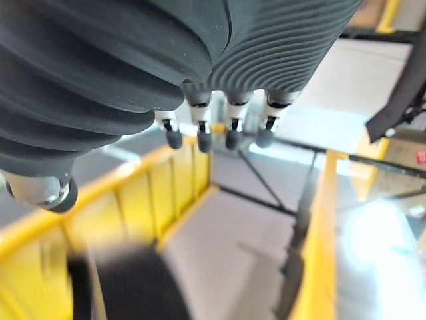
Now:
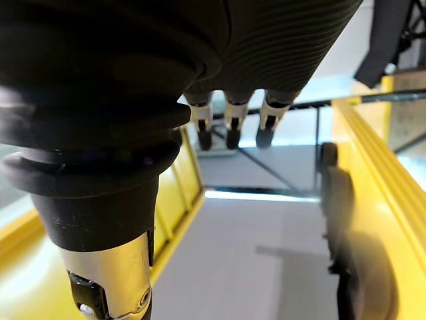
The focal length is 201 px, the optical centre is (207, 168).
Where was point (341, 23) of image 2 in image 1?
on the gripper
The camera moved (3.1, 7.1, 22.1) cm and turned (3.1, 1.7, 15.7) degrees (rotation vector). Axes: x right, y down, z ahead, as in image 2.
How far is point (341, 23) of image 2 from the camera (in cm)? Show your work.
Same point in image 1: it moves with the camera, so can't triangulate
Depth by eye ~ 6.4 cm
